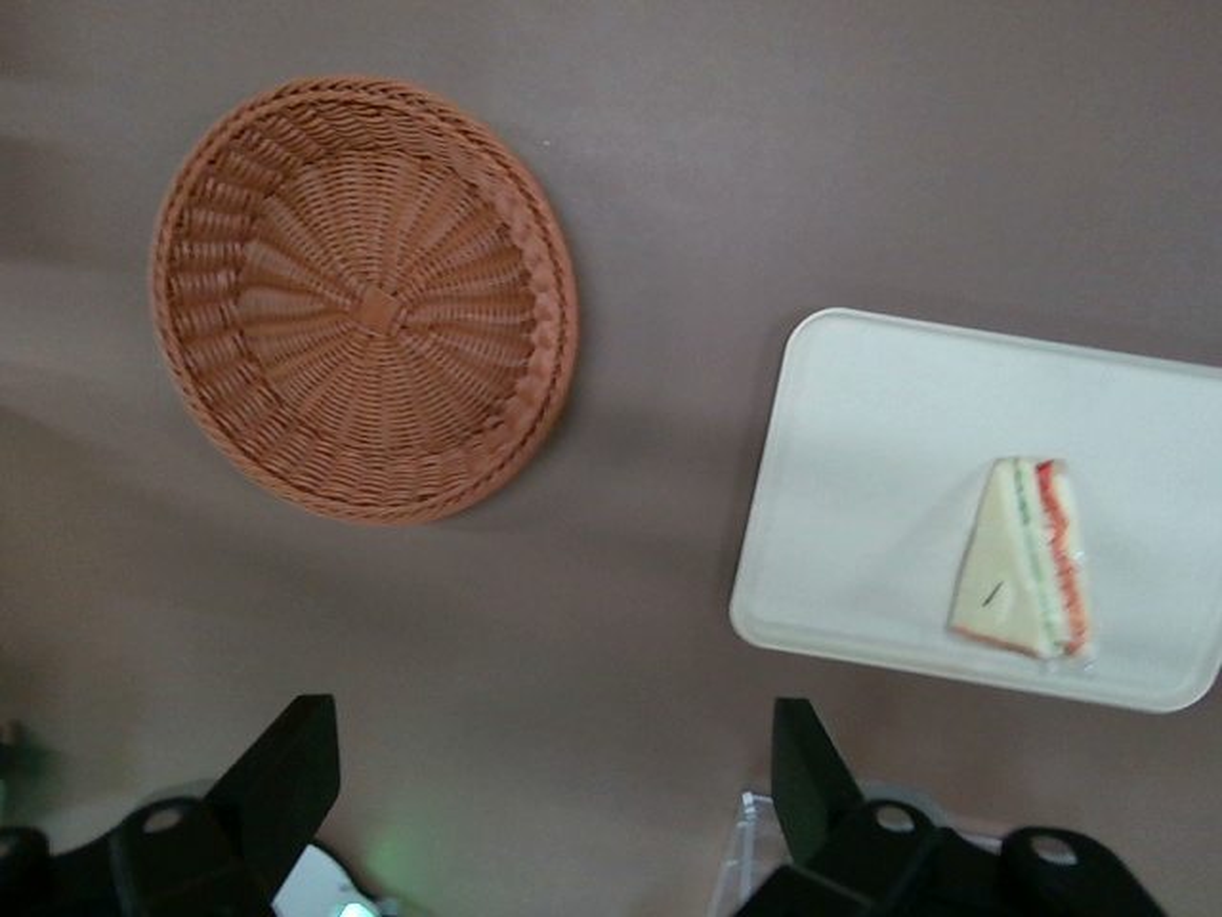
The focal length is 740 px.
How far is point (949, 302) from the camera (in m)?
0.514
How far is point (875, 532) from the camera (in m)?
0.561
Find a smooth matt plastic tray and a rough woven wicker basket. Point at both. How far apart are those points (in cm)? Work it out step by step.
Smooth matt plastic tray: pixel (898, 411), depth ≈ 53.5 cm
Rough woven wicker basket: pixel (367, 295), depth ≈ 52.6 cm
Difference in the image plane ≈ 39.0 cm
Depth difference = 53.5 − 52.6 = 0.9 cm
Distance = √(difference in the image plane² + depth difference²) = √(39.0² + 0.9²) = 39.0 cm
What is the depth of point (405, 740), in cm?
64.6
